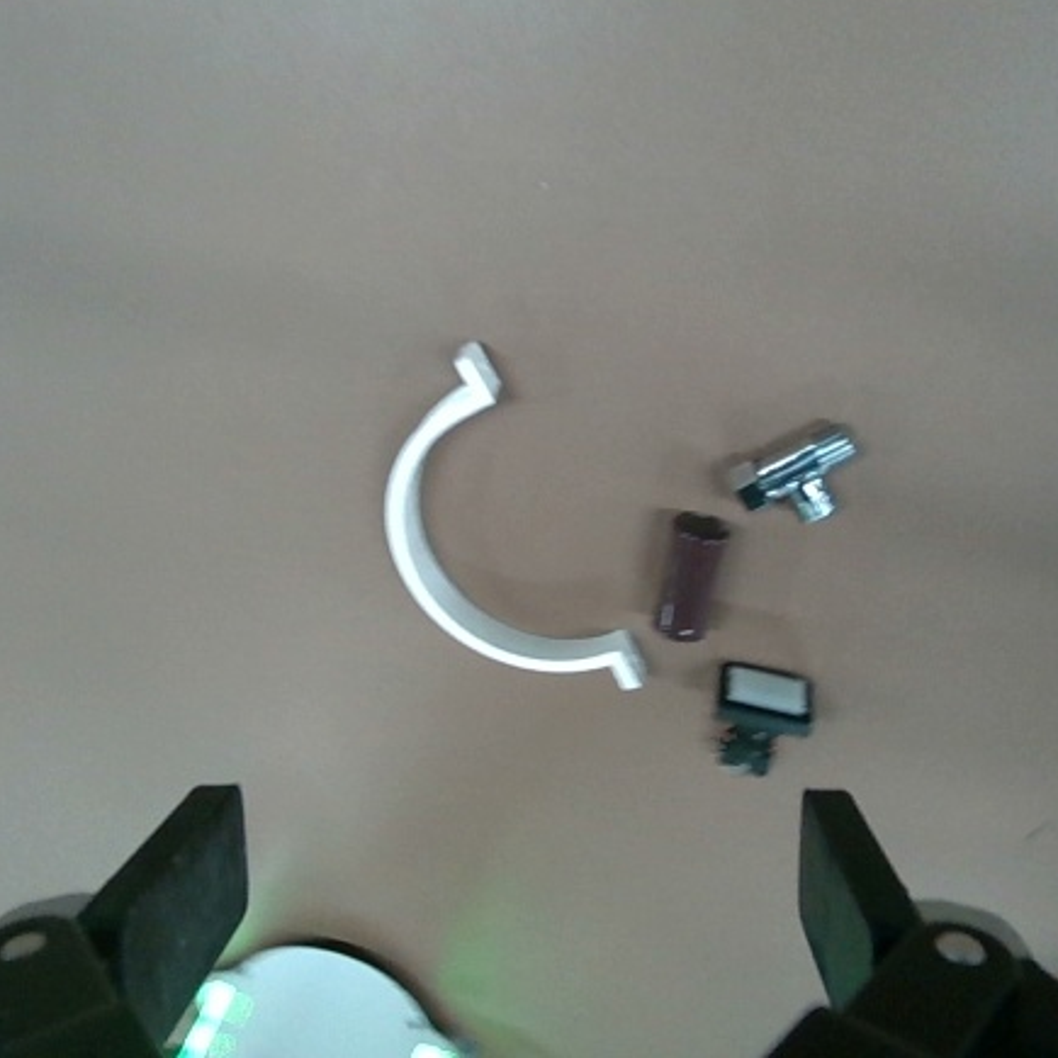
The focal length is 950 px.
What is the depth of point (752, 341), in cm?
44.7
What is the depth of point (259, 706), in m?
0.576
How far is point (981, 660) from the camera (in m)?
0.492
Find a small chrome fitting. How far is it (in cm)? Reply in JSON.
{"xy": [798, 475], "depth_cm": 45.0}
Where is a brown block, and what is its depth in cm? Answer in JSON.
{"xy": [691, 575], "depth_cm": 47.5}
